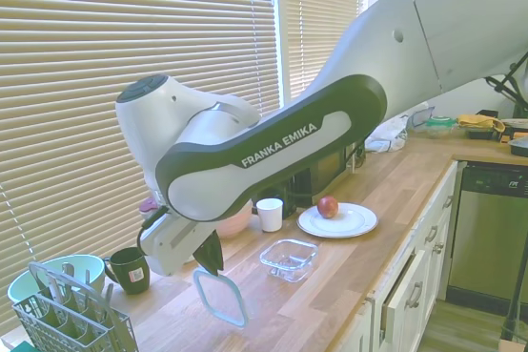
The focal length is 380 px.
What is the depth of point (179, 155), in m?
0.39
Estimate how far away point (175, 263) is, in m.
0.57
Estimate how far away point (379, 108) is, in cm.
34.6
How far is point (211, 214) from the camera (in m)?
0.41
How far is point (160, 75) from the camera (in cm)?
45.6
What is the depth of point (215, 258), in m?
0.67
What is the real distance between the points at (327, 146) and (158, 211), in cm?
28.2
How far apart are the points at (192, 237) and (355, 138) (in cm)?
32.4
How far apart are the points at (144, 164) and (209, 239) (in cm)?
18.8
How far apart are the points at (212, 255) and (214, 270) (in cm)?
3.5
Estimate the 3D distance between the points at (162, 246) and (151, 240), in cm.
1.8
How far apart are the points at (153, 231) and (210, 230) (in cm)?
11.1
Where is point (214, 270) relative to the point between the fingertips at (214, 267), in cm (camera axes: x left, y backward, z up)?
-0.3, 1.6, -0.3
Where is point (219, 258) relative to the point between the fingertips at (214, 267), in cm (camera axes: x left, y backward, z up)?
-1.1, 1.4, 1.9
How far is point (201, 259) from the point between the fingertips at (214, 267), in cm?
4.0
